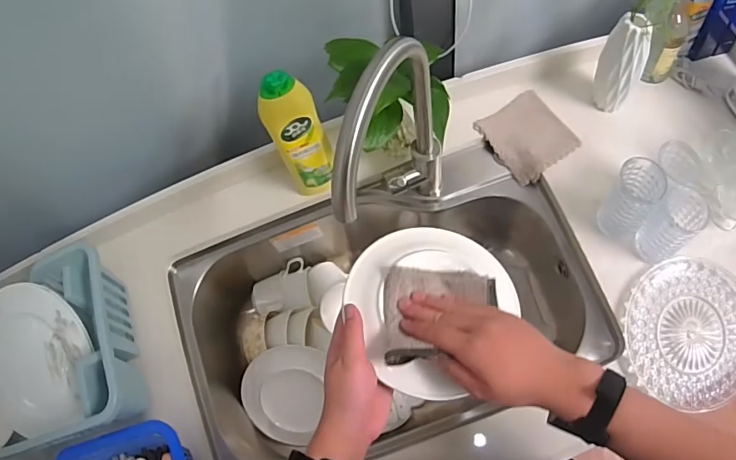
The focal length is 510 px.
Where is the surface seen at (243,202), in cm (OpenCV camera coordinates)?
(-20.1, -4.5, 81.2)

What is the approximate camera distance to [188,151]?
949 mm

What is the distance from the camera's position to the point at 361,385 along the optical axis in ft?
1.568

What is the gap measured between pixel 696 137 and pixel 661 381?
422 millimetres

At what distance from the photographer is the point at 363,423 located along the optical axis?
0.474m

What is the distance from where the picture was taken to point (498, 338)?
0.435 metres

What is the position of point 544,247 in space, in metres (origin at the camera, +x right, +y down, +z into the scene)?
(0.277, 0.025, 0.771)

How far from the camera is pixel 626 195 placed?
23.67 inches

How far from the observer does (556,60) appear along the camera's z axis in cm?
81.0

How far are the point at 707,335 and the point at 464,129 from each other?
0.500m

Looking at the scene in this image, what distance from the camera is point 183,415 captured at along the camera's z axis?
2.299 feet

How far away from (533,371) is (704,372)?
400 mm

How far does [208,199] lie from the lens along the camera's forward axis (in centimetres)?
80.2

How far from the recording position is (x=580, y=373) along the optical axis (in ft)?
1.340

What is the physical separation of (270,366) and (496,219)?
1.449 ft

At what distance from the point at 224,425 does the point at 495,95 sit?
26.91 inches

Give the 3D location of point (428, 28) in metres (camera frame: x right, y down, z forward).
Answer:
(0.096, -0.332, 0.789)
